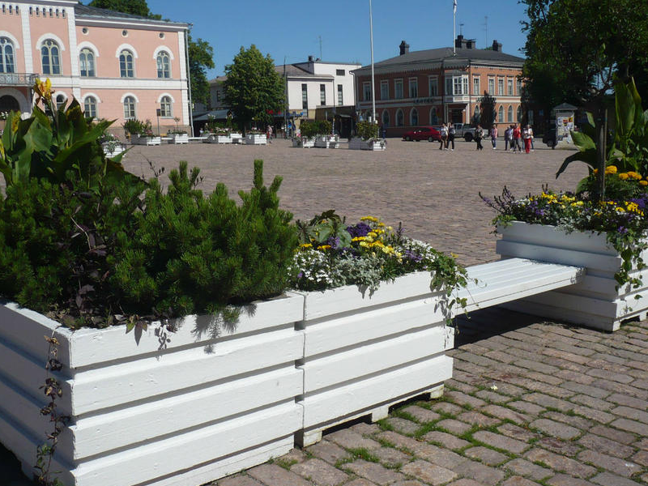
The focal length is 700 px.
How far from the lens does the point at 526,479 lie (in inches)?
133

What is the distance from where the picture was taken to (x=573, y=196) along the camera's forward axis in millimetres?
6487

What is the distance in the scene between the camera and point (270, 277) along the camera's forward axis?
10.9 ft

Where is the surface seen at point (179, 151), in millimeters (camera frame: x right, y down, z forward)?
(-7676, -4842, 37119)

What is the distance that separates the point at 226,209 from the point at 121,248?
523 mm

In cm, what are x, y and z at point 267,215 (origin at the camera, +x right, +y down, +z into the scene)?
(-27, -13, 339)

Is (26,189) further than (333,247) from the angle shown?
No

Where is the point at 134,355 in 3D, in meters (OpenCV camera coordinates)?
(-0.82, 0.49, 3.03)

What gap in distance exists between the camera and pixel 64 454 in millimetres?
3012

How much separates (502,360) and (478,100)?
6894 centimetres

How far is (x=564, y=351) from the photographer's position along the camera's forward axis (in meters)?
5.18

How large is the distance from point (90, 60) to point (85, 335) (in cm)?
5538

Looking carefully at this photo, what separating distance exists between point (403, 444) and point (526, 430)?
717 millimetres

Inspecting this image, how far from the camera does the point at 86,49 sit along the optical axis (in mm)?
53186

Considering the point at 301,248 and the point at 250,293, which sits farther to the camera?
the point at 301,248

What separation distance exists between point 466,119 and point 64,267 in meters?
69.4

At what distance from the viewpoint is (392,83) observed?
7378cm

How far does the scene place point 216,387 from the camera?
332 cm

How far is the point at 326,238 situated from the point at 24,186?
175 cm

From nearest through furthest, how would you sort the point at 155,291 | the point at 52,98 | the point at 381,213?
the point at 155,291 → the point at 52,98 → the point at 381,213

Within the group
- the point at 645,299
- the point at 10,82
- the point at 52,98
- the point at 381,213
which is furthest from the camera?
the point at 10,82

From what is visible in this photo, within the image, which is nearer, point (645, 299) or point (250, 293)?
point (250, 293)

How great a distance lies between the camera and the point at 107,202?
341cm
